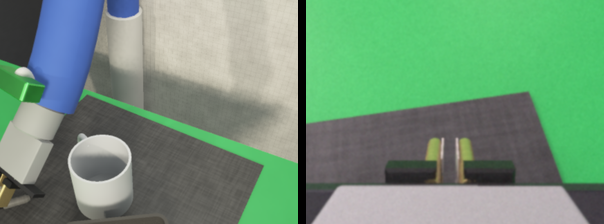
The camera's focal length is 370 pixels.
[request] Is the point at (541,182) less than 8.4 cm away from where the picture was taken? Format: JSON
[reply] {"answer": false}
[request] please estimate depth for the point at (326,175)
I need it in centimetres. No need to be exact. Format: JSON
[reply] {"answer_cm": 19}
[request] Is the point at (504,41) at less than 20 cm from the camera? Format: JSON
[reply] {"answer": false}
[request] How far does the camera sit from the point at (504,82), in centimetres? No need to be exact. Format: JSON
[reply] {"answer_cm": 23}
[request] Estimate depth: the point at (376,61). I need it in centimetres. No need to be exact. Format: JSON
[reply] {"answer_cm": 24}
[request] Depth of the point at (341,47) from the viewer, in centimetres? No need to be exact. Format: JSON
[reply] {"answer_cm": 24}
